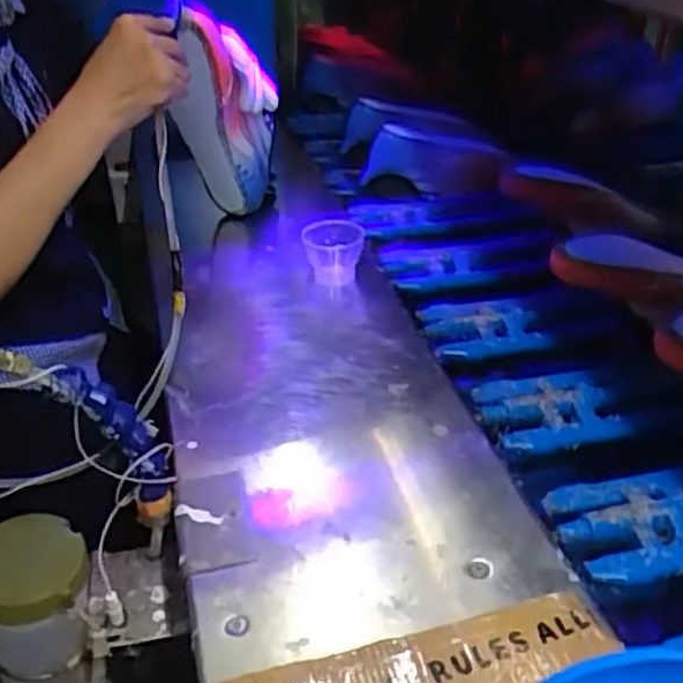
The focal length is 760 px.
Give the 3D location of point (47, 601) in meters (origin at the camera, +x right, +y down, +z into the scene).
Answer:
(-0.186, 0.165, 0.481)

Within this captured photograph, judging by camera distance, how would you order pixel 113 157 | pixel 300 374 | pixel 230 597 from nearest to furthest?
pixel 230 597 < pixel 300 374 < pixel 113 157

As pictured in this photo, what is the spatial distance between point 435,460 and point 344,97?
92.1 centimetres

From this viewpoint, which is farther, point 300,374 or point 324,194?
point 324,194

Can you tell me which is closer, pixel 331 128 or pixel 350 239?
pixel 350 239

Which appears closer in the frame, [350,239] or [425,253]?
[350,239]

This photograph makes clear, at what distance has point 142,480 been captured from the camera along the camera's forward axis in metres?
0.52

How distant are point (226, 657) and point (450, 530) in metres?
0.17

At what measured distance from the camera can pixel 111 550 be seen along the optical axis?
58.1 cm

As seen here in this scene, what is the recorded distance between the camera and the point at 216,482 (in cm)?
55.3

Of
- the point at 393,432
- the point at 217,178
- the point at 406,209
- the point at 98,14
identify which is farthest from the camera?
the point at 406,209

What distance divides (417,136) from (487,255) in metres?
0.21

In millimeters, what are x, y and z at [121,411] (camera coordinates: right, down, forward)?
(-144, 46, 500)

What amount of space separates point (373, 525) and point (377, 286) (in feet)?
1.20

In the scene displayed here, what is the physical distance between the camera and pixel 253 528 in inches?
20.50

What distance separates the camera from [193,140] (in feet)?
2.87

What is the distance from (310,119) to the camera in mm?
1300

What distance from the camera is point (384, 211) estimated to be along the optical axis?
40.31 inches

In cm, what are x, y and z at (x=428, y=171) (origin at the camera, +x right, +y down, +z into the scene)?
(11.9, -23.2, 104.6)

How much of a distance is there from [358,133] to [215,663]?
87.8 centimetres

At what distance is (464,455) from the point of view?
58.1cm

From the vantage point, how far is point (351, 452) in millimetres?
591

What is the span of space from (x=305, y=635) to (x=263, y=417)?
21.0cm
